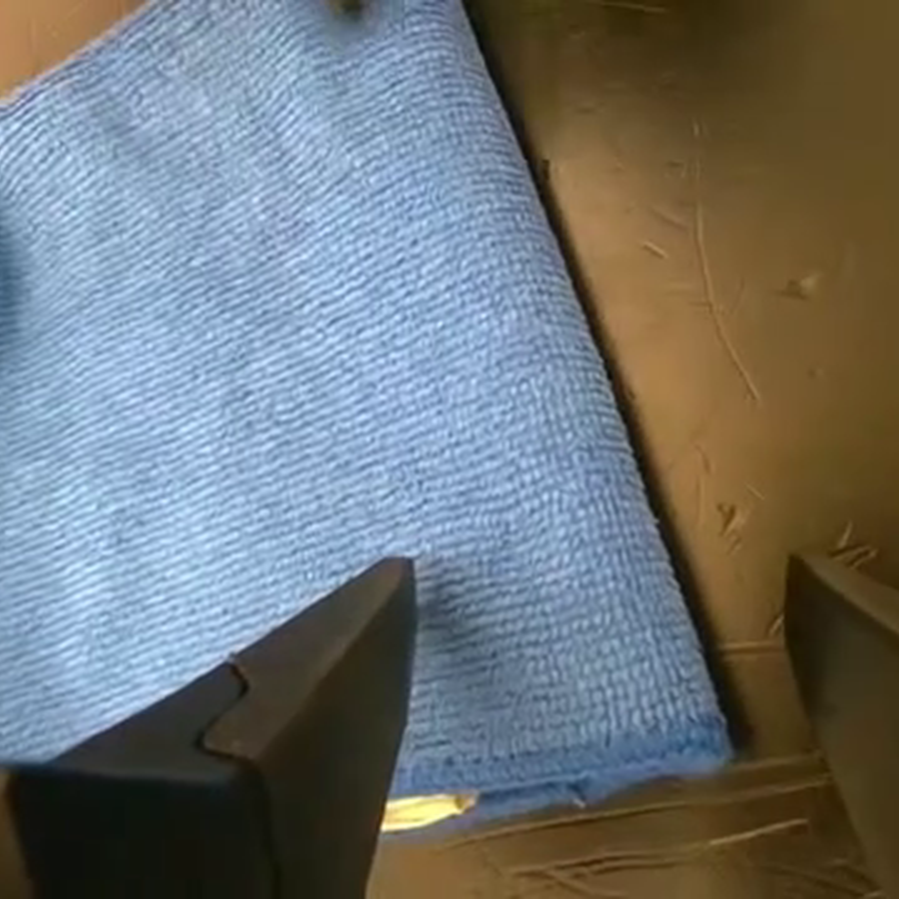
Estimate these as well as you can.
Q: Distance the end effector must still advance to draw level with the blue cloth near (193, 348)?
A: 3.2 cm more.
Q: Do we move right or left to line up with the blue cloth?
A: Should be left.
